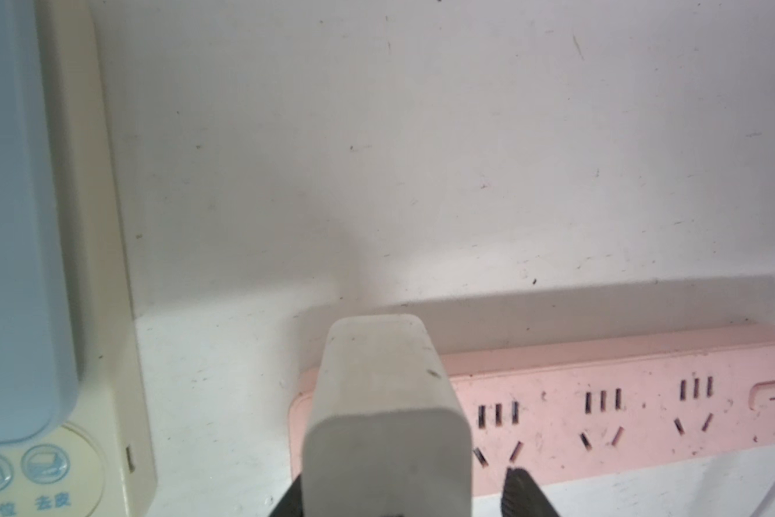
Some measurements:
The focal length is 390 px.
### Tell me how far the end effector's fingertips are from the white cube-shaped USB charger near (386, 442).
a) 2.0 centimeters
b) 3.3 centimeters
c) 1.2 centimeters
b

